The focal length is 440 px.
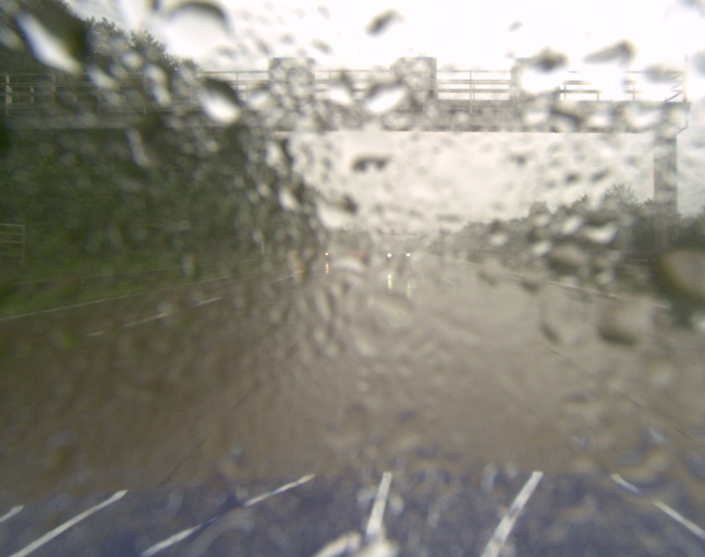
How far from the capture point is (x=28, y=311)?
507 inches

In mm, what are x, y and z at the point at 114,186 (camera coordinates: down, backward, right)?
(-5957, -29498, -15029)

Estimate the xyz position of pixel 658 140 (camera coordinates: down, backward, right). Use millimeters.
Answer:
(-4505, -13355, 9987)

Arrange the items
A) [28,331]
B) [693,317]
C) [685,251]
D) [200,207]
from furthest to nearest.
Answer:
[200,207] → [685,251] → [28,331] → [693,317]

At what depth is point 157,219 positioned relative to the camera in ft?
97.2

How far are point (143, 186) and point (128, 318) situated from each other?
69.0 feet

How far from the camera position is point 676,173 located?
516 inches

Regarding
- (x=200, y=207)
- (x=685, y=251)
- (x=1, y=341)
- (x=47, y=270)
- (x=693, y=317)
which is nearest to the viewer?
(x=693, y=317)

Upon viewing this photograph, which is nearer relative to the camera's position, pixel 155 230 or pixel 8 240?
pixel 8 240

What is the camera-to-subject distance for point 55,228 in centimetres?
2070

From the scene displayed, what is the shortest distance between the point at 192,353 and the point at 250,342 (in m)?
1.06

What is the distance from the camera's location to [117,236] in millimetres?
24941

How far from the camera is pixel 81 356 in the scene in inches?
301

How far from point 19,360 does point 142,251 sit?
21.8 m

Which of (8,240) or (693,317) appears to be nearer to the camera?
(693,317)

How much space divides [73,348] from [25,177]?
740 inches

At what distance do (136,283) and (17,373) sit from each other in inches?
518

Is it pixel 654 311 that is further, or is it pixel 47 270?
pixel 47 270

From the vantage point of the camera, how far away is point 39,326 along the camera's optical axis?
10840 millimetres

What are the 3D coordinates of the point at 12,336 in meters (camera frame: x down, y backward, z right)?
(1.12, -9.57, -6.71)

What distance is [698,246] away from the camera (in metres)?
42.7

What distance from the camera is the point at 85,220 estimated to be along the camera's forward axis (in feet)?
72.6

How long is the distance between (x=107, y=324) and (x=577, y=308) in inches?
438
